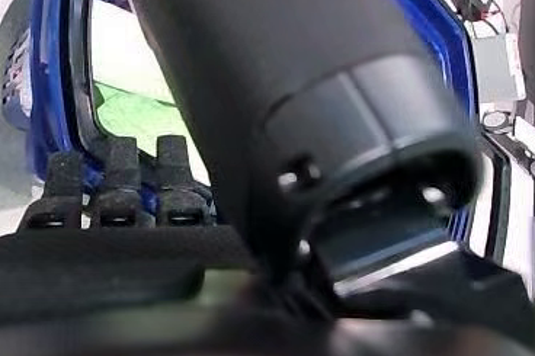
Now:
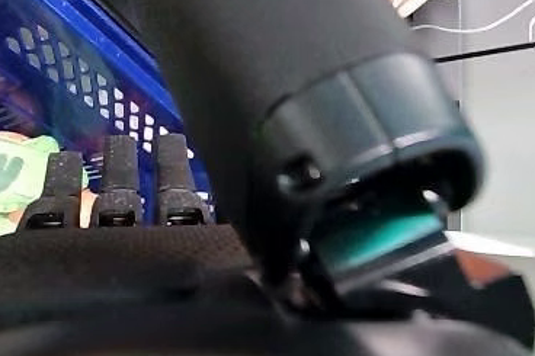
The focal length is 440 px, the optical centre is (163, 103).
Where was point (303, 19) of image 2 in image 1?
on the gripper
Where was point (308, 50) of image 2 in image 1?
on the gripper
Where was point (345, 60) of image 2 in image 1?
on the gripper
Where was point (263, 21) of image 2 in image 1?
on the gripper
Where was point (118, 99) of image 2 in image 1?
out of view
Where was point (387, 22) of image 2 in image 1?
on the gripper
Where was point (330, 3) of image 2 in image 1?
on the gripper
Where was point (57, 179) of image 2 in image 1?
on the gripper
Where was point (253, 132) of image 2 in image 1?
on the gripper
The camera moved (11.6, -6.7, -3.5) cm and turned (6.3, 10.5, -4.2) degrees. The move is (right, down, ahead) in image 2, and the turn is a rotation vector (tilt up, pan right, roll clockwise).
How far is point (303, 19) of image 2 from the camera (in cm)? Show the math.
In image 1: it moves with the camera, so can't triangulate
Depth ≈ 6.0 cm
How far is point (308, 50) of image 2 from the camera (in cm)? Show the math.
In image 1: it moves with the camera, so can't triangulate
Depth ≈ 5.8 cm
